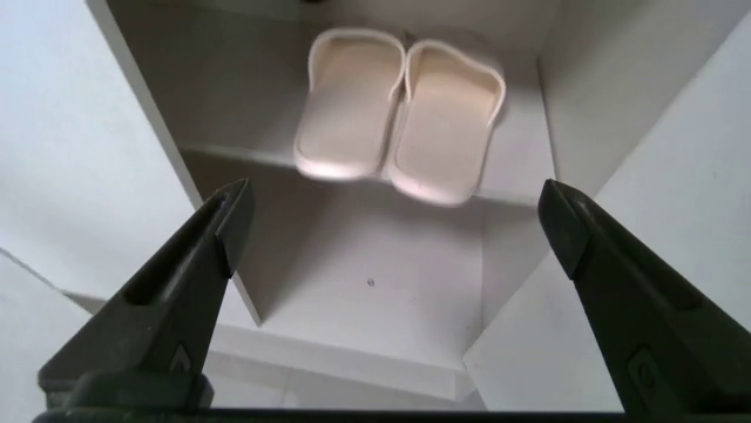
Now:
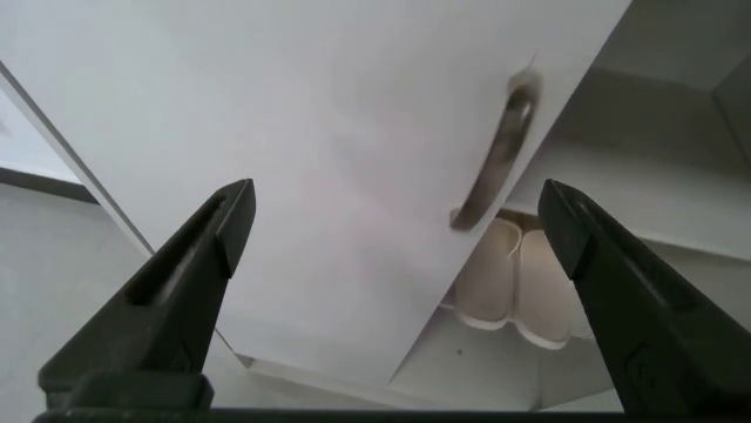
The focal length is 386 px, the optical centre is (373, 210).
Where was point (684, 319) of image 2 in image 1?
on the gripper
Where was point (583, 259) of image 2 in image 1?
on the gripper
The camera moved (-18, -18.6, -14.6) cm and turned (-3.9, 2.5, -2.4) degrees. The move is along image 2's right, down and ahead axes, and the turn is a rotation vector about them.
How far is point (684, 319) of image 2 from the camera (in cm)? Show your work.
Match in image 1: it moves with the camera, so can't triangulate
Depth by eye ≈ 7.3 cm
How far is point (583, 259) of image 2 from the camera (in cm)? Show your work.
Match in image 1: it moves with the camera, so can't triangulate
Depth by eye ≈ 10.1 cm
